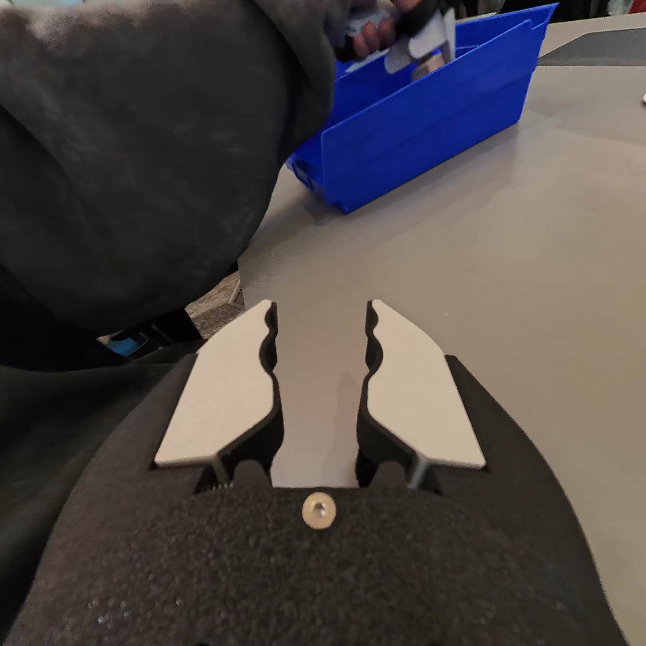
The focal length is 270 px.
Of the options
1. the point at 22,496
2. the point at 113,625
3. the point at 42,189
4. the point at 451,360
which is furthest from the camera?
the point at 42,189

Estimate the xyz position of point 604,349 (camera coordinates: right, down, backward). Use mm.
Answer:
(169, 16, -163)

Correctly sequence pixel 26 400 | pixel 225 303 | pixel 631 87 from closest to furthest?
pixel 26 400 → pixel 631 87 → pixel 225 303

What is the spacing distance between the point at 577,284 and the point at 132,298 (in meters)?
0.426

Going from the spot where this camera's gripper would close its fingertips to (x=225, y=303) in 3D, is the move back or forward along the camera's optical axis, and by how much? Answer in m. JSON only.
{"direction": "forward", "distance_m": 1.467}

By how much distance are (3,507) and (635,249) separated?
458 mm

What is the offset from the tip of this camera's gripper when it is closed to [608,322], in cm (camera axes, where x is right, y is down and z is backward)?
(18.1, 0.9, -2.8)

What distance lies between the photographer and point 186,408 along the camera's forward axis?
0.238 feet

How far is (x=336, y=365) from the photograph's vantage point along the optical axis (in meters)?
0.221

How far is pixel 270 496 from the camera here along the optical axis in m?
0.051

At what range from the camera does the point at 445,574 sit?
0.138 ft

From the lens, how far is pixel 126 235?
294mm

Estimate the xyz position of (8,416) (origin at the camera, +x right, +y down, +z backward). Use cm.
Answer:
(-22.4, 6.7, -19.3)

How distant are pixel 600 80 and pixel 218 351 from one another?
0.581m

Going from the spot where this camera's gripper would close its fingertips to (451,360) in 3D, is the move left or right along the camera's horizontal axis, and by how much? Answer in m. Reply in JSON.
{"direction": "right", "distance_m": 0.043}

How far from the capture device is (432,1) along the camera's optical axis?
308 mm

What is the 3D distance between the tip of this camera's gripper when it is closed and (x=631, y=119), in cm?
41.2

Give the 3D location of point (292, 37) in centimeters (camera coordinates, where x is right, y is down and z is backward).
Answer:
(-3.0, -28.7, -27.2)

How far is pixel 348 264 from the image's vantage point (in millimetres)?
297

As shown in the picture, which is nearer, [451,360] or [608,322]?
[451,360]

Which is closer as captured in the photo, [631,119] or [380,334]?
[380,334]

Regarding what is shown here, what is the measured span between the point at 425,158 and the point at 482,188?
90mm

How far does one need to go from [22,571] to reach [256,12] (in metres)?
0.476

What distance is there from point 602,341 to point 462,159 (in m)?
0.290

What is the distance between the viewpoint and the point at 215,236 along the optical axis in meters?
0.343

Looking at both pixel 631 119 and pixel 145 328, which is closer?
pixel 631 119

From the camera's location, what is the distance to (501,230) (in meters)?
0.252
